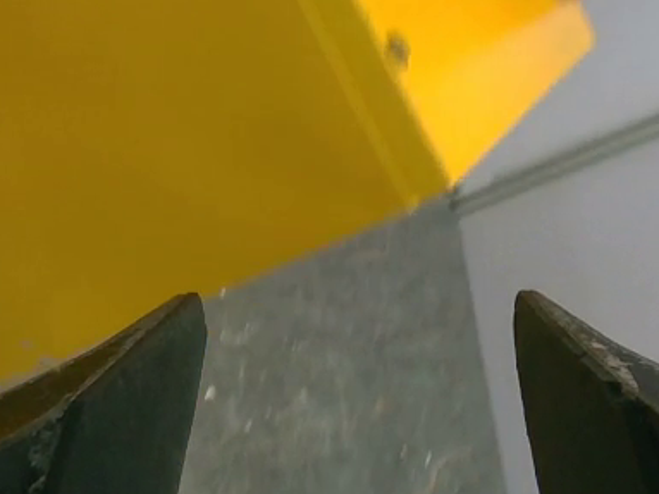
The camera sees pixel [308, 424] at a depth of 0.620 m.
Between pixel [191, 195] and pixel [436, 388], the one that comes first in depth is pixel [191, 195].
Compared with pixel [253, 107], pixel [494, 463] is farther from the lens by 0.689 m.
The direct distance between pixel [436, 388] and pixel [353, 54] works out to 0.703 m.
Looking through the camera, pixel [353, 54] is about 0.162 m away.
